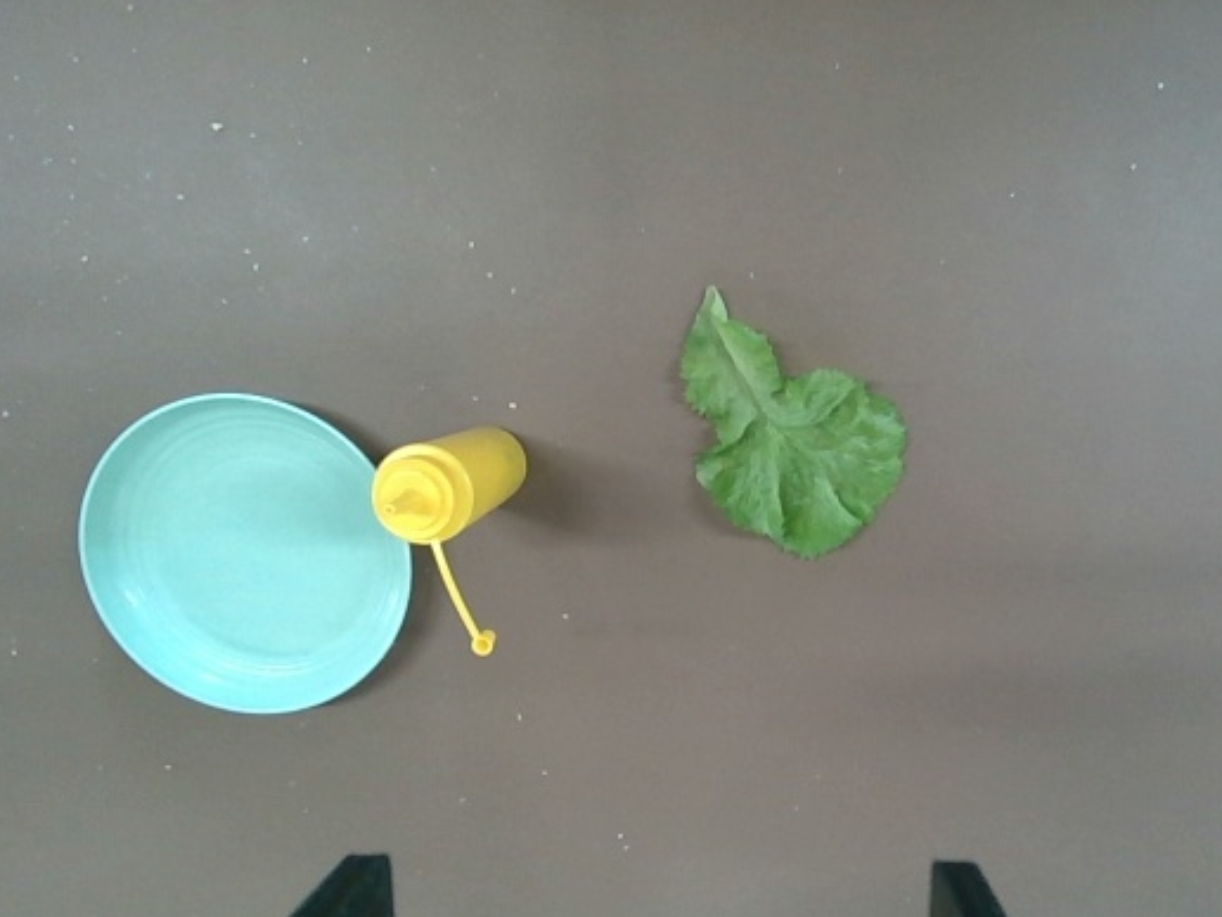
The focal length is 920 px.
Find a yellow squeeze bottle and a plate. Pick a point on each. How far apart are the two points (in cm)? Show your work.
Yellow squeeze bottle: at (432, 486), depth ≈ 41.7 cm
Plate: at (247, 579), depth ≈ 57.1 cm
Offset in the image plane ≈ 17.4 cm
Depth offset = 57.1 - 41.7 = 15.4 cm
Straight-line distance = √(offset in the image plane² + depth offset²) = √(17.4² + 15.4²) = 23.2 cm
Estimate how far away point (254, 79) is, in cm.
51.6
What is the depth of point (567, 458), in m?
0.567
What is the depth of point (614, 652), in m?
0.594
